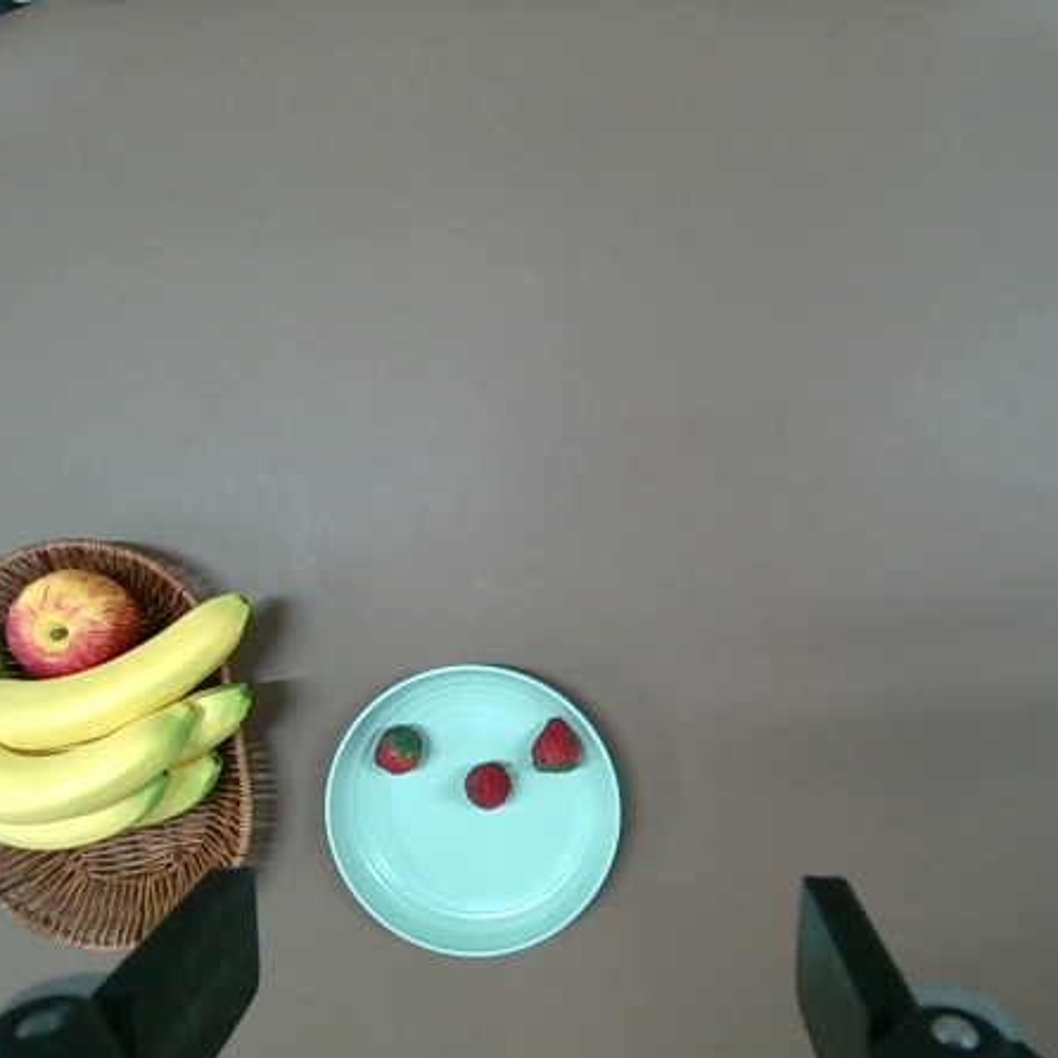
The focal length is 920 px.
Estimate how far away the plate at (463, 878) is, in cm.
62.6
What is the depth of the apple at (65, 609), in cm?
58.5
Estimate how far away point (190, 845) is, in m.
0.640
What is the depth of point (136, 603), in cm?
61.8
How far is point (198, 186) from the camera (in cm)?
62.5
